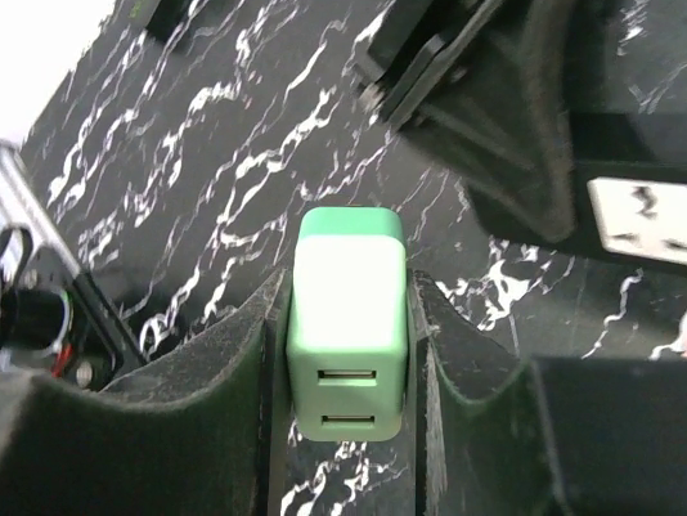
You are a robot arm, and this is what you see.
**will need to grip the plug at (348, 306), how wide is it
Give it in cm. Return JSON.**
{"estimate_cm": 2.4}

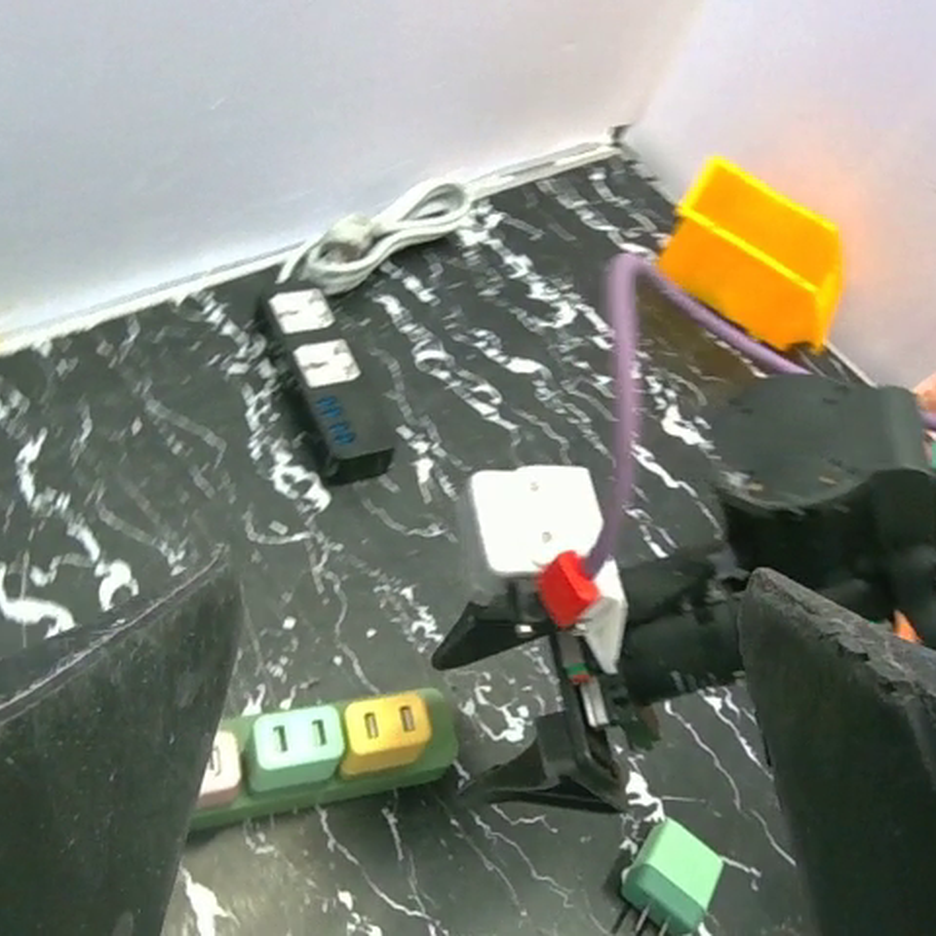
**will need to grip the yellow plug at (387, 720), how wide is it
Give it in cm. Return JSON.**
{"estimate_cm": 4.1}

